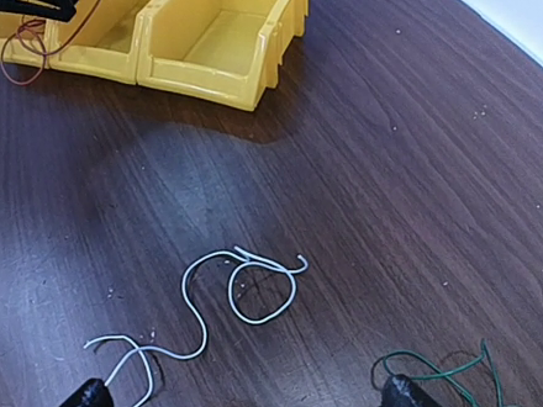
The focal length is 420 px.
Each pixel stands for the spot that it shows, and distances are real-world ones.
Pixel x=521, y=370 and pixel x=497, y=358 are 2.2 cm apart.
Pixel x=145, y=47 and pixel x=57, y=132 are 12.7 cm apart.
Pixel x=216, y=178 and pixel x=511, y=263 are 25.0 cm apart.
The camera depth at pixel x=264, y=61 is 32.6 cm.
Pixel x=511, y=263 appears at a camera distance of 29.3 cm.
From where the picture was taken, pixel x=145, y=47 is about 34.8 cm away.
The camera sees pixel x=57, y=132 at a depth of 37.7 cm.
